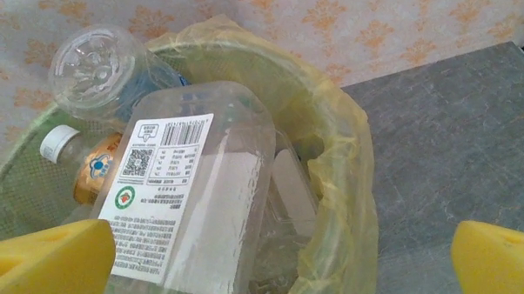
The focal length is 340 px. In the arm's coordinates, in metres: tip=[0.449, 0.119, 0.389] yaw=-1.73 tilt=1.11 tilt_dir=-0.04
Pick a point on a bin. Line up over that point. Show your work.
Bin: at (325, 126)
Where the gripper would land: (325, 288)
Error right in the image ≈ 0.007 m
Error up in the image ≈ 0.089 m
Image right, in the arm's axes = (cos(yaw), sin(yaw)) = (cos(-1.73), sin(-1.73)) = (-0.159, -0.987)
Image up, in the arm's axes = (-sin(yaw), cos(yaw)) = (0.987, -0.159)
Move = error right · image right + error up · image up = 0.007 · (-0.159, -0.987) + 0.089 · (0.987, -0.159) = (0.087, -0.021) m
Goal = tip + move = (0.449, 0.119) + (0.087, -0.021) = (0.536, 0.098) m
Distance to move = √(0.087² + (-0.021)²) = 0.089 m
Lined up before moving (within 0.02 m)? 0.089 ≥ 0.02, so no
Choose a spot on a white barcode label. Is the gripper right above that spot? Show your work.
White barcode label: at (144, 206)
Where the gripper would land: (325, 288)
Error right in the image ≈ -0.087 m
Error up in the image ≈ 0.037 m
Image right, in the arm's axes = (cos(yaw), sin(yaw)) = (cos(-1.73), sin(-1.73)) = (-0.159, -0.987)
Image up, in the arm's axes = (-sin(yaw), cos(yaw)) = (0.987, -0.159)
Move = error right · image right + error up · image up = -0.087 · (-0.159, -0.987) + 0.037 · (0.987, -0.159) = (0.050, 0.080) m
Goal = tip + move = (0.449, 0.119) + (0.050, 0.080) = (0.499, 0.199) m
Distance to move = √(0.050² + 0.080²) = 0.094 m
Lined up (within 0.02 m)? 0.094 ≥ 0.02, so no
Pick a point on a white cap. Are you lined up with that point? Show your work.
White cap: at (63, 133)
Where the gripper would land: (325, 288)
Error right in the image ≈ -0.201 m
Error up in the image ≈ 0.119 m
Image right, in the arm's axes = (cos(yaw), sin(yaw)) = (cos(-1.73), sin(-1.73)) = (-0.159, -0.987)
Image up, in the arm's axes = (-sin(yaw), cos(yaw)) = (0.987, -0.159)
Move = error right · image right + error up · image up = -0.201 · (-0.159, -0.987) + 0.119 · (0.987, -0.159) = (0.149, 0.179) m
Goal = tip + move = (0.449, 0.119) + (0.149, 0.179) = (0.598, 0.298) m
Distance to move = √(0.149² + 0.179²) = 0.233 m
Lined up (within 0.02 m)? 0.233 ≥ 0.02, so no
